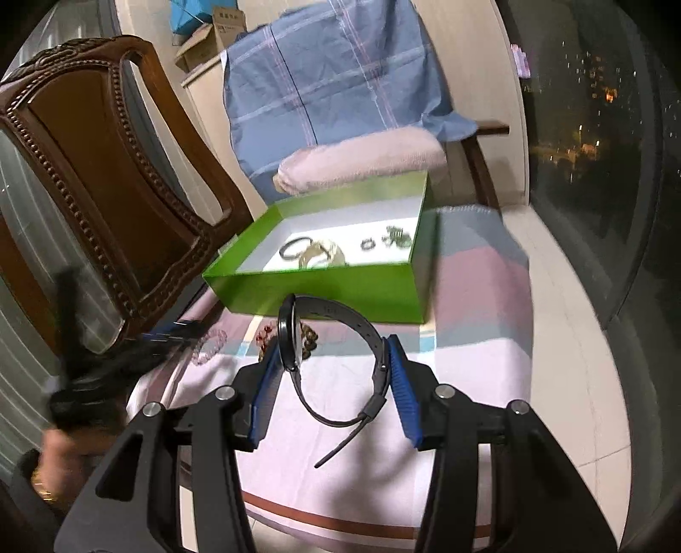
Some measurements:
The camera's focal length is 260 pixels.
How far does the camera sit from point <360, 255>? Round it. roughly 35cm
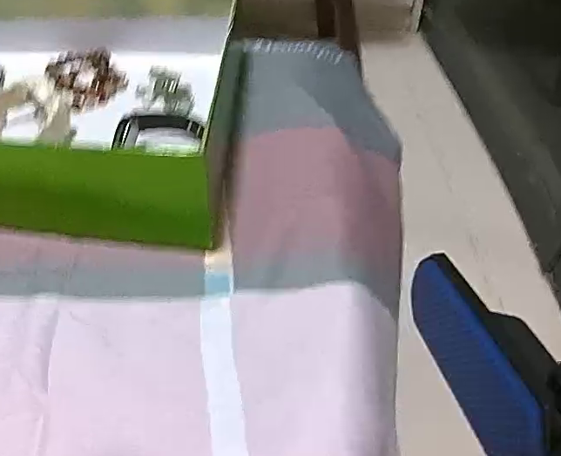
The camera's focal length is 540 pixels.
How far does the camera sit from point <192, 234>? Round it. roughly 28cm
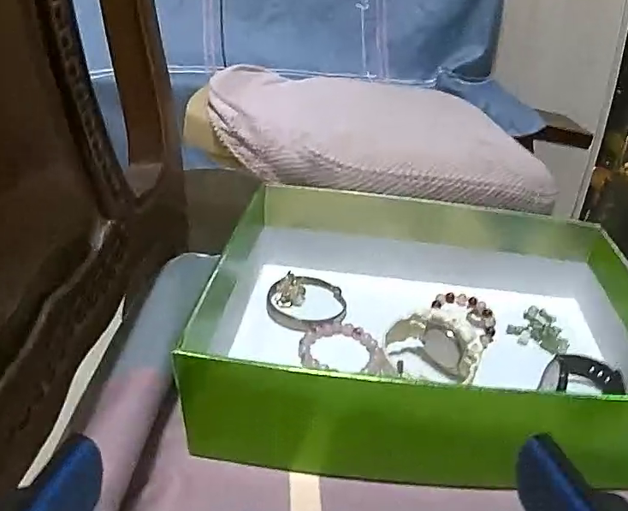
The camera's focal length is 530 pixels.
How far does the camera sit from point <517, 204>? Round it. roughly 47cm
